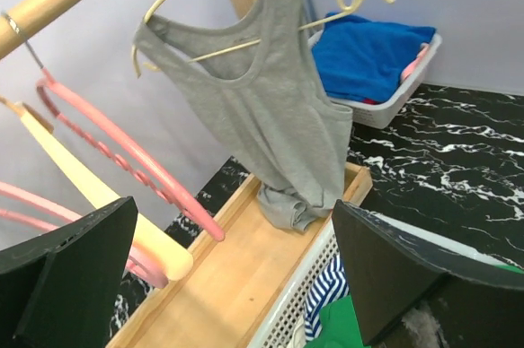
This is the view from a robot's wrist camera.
### Euclidean distance, fingertips → the grey cloth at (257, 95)?
The Euclidean distance from the gripper fingertips to the grey cloth is 418 mm.

### Euclidean distance, fingertips → the striped garment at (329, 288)?
Measured from the fingertips, the striped garment is 406 mm away.

